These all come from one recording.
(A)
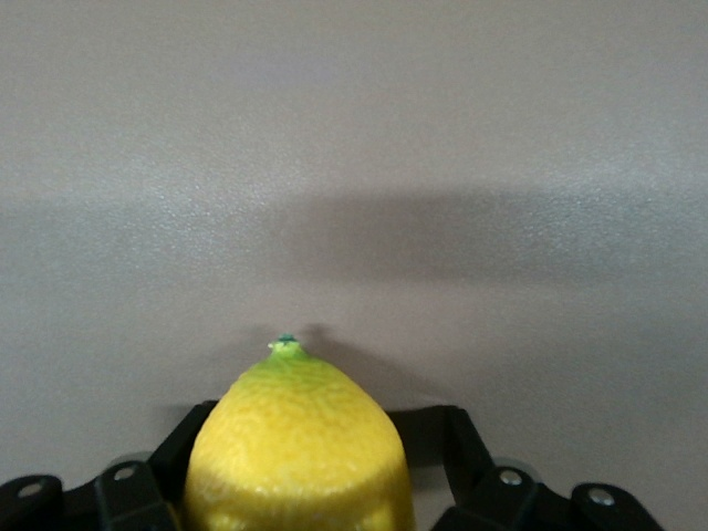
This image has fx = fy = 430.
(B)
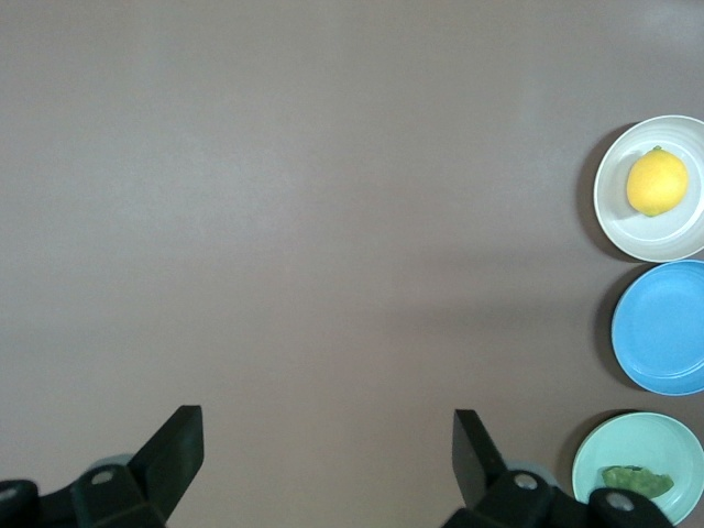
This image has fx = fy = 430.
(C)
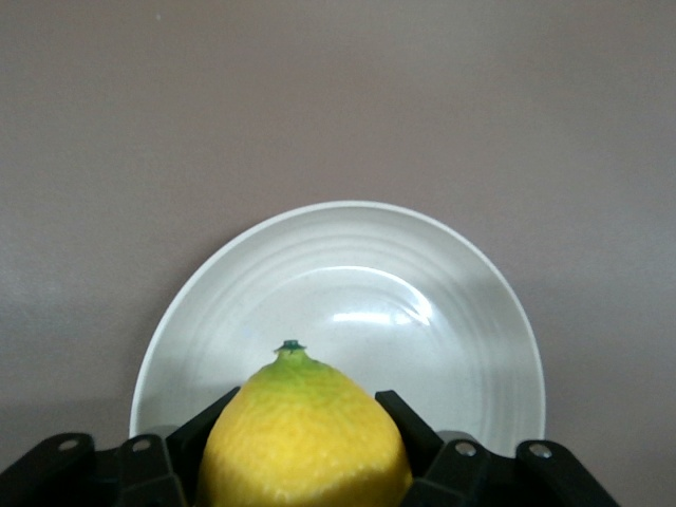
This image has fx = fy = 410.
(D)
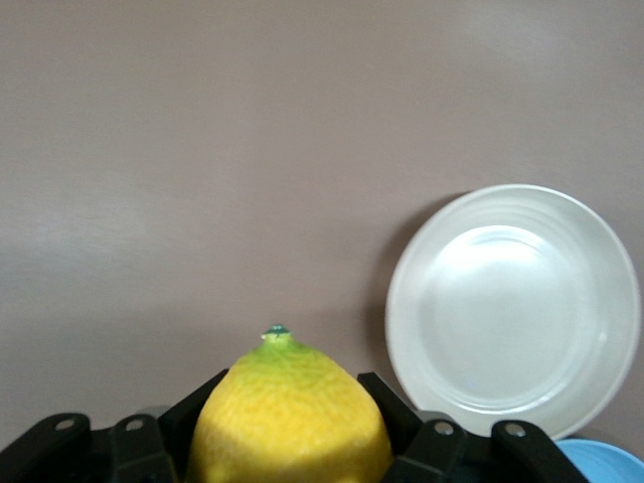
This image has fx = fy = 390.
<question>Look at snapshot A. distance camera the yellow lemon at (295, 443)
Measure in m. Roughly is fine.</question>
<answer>0.10</answer>
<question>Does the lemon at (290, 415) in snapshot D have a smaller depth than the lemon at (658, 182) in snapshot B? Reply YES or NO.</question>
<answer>YES</answer>
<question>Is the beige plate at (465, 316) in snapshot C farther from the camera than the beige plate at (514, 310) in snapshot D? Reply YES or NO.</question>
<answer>NO</answer>
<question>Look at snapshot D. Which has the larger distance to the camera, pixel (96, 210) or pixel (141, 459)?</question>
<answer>pixel (96, 210)</answer>
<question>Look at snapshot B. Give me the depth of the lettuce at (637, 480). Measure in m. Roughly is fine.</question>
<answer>0.63</answer>
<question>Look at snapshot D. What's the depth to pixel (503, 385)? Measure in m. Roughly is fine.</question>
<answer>0.30</answer>
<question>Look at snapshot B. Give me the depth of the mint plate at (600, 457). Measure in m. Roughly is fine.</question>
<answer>0.63</answer>
